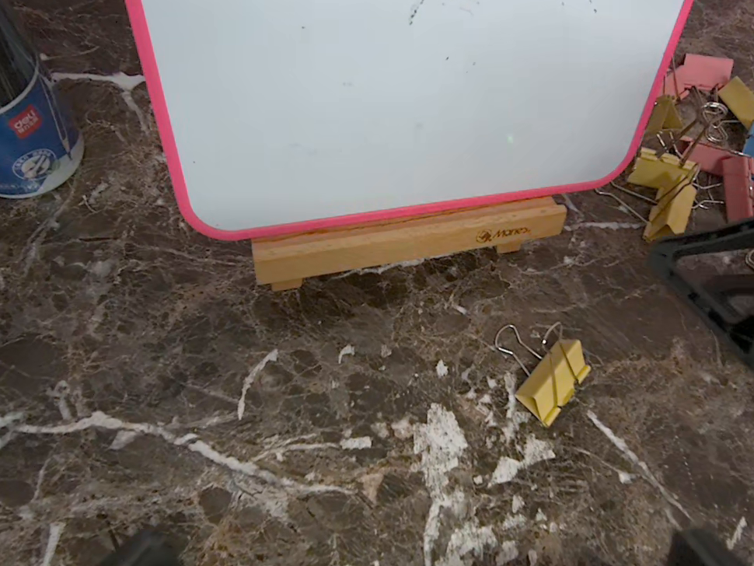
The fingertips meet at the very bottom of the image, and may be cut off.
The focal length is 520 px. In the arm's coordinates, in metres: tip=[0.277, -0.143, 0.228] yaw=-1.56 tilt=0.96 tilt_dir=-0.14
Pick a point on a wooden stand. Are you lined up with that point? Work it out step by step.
Wooden stand: at (291, 259)
Where the gripper would land if it went straight down: (336, 550)
Offset right in the picture ≈ -0.039 m
Offset up in the picture ≈ 0.129 m
Picture right, in the arm's axes = (cos(yaw), sin(yaw)) = (cos(-1.56), sin(-1.56)) = (0.011, -1.000)
Picture up, in the arm's axes = (-sin(yaw), cos(yaw)) = (1.000, 0.011)
Move = offset right · picture right + offset up · picture up = -0.039 · (0.011, -1.000) + 0.129 · (1.000, 0.011) = (0.129, 0.040) m
Target = tip + move = (0.277, -0.143) + (0.129, 0.040) = (0.406, -0.103) m
Distance to move = √(0.129² + 0.040²) = 0.135 m
Lined up (within 0.02 m)? 0.135 ≥ 0.02, so no
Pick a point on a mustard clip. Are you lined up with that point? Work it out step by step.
Mustard clip: at (560, 372)
Where the gripper would land if it went straight down: (336, 550)
Offset right in the picture ≈ 0.130 m
Offset up in the picture ≈ 0.093 m
Picture right, in the arm's axes = (cos(yaw), sin(yaw)) = (cos(-1.56), sin(-1.56)) = (0.011, -1.000)
Picture up, in the arm's axes = (-sin(yaw), cos(yaw)) = (1.000, 0.011)
Move = offset right · picture right + offset up · picture up = 0.130 · (0.011, -1.000) + 0.093 · (1.000, 0.011) = (0.094, -0.129) m
Target = tip + move = (0.277, -0.143) + (0.094, -0.129) = (0.371, -0.272) m
Distance to move = √(0.094² + (-0.129)²) = 0.160 m
Lined up (within 0.02 m)? 0.160 ≥ 0.02, so no
